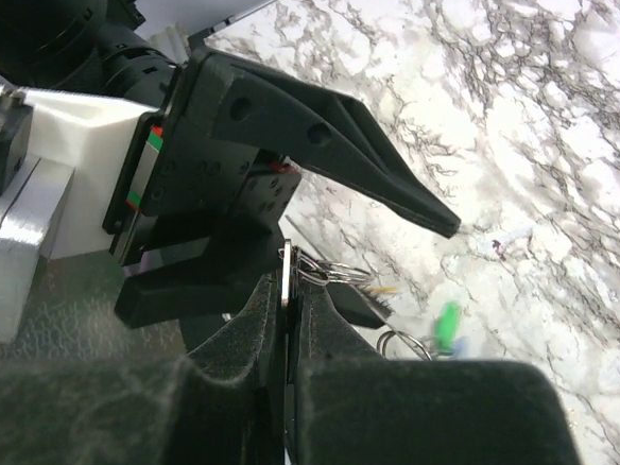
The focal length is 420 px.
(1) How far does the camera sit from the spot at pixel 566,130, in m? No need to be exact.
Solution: 0.47
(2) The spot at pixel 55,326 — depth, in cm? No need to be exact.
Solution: 55
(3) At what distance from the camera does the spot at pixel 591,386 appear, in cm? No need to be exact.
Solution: 37
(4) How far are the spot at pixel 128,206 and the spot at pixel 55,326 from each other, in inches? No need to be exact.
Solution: 20
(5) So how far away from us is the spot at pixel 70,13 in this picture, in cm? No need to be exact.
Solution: 16
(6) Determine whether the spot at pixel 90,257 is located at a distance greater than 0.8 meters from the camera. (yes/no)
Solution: no
